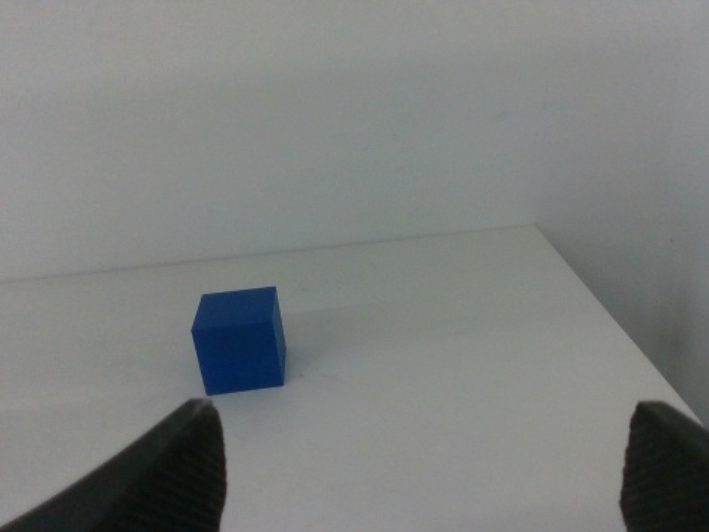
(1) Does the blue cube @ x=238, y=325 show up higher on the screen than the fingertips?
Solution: yes
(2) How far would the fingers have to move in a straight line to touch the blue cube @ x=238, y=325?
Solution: 32.5 centimetres
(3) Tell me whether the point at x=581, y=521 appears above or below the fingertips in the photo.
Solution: below
